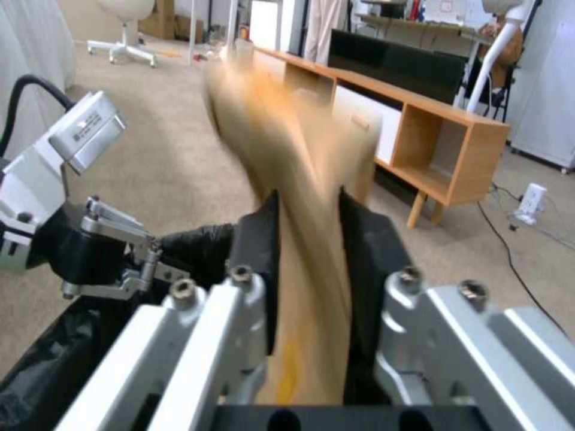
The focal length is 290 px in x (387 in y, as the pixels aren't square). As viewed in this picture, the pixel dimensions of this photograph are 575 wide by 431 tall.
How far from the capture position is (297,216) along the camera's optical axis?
5.02 inches

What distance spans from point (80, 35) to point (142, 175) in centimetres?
279.3

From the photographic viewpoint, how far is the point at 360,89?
4.863ft

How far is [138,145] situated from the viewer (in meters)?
1.376

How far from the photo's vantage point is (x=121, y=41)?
10.585 feet

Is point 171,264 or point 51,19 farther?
point 51,19

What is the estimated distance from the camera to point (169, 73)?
2829mm

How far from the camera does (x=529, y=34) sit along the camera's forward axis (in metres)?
3.187

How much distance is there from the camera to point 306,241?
12.8 centimetres

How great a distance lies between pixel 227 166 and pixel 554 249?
160.2 centimetres

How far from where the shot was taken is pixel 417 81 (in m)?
1.537

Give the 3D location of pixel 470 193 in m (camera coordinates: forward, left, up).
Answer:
(1.173, -0.734, 0.071)

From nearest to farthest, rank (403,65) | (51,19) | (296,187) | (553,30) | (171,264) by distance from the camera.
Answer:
1. (296,187)
2. (171,264)
3. (51,19)
4. (403,65)
5. (553,30)

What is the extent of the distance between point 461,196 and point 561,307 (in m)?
0.425

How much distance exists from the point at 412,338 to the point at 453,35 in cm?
277.7

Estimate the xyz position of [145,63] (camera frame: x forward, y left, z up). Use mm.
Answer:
(2960, 1460, 1169)

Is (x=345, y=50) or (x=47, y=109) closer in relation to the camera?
(x=47, y=109)

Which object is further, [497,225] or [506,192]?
[506,192]

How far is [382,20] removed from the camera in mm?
2909

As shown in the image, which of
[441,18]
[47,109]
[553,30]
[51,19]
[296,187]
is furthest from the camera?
[553,30]

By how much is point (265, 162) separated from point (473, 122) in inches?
45.06

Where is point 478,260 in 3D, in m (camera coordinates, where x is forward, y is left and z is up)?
(1.171, -0.767, -0.132)

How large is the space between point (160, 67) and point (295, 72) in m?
1.772
